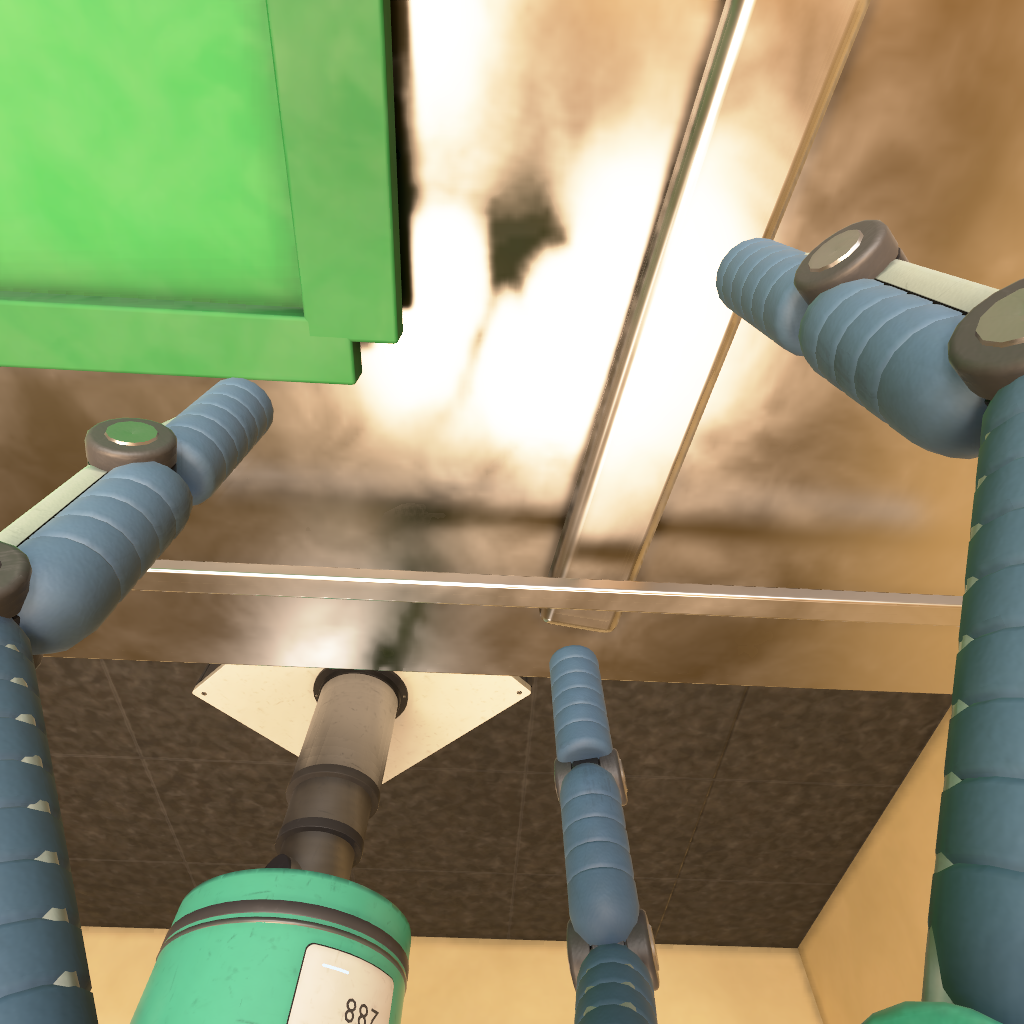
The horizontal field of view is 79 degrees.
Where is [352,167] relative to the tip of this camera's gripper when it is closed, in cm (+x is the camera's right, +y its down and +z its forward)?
(-6.2, -12.0, 6.8)

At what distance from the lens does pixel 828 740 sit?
1872 mm

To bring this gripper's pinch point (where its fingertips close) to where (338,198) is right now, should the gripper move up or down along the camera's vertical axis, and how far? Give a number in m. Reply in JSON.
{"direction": "up", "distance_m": 0.111}

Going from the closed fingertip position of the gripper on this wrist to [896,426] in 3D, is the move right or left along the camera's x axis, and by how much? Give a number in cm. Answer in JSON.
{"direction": "right", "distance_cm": 4.7}

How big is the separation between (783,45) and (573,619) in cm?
28.5

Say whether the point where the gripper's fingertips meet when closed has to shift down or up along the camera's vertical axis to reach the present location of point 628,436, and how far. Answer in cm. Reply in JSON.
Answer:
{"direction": "up", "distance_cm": 2.7}

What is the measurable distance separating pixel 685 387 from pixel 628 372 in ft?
0.094

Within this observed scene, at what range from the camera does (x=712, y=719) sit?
182.4 cm

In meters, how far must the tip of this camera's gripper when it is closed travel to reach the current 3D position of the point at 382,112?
0.155

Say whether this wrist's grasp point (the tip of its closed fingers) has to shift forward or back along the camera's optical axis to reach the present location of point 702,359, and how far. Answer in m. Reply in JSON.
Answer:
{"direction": "forward", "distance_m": 0.123}

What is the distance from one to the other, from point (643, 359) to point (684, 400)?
0.098ft

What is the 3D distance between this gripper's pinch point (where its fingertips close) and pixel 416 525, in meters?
0.206

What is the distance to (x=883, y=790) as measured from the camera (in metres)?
2.002

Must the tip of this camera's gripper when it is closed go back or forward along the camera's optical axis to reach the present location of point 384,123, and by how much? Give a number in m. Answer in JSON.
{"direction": "forward", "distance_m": 0.061}

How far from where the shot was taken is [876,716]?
1814mm

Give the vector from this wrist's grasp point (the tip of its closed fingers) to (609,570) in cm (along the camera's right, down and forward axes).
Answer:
(5.4, 4.4, 18.8)

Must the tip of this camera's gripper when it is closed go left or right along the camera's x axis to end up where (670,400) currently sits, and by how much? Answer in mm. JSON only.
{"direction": "right", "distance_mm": 75}

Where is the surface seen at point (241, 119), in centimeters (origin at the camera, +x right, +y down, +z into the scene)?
(-10.5, -15.3, 24.1)

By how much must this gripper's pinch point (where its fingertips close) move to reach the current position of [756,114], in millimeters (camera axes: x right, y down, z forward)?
(92, -142, 71)

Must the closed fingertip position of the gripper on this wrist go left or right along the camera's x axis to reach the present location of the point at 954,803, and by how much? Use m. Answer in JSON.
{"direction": "right", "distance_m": 0.030}
